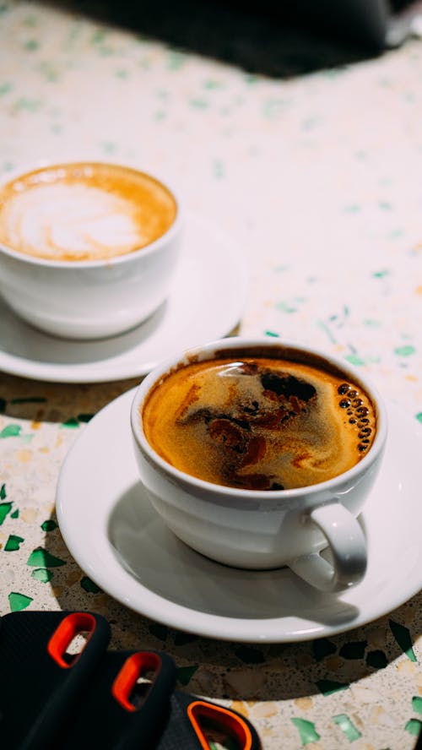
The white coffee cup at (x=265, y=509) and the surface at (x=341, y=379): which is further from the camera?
The surface at (x=341, y=379)
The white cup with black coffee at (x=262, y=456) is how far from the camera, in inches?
Around 18.4 in
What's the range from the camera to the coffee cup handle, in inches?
Around 16.7 in
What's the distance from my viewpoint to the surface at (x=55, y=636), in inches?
Around 16.9 in
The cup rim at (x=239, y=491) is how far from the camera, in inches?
Around 17.1 in
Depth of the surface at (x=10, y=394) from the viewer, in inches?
Around 23.7 in
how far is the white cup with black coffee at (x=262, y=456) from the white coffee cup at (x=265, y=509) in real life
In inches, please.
Around 1.4 in
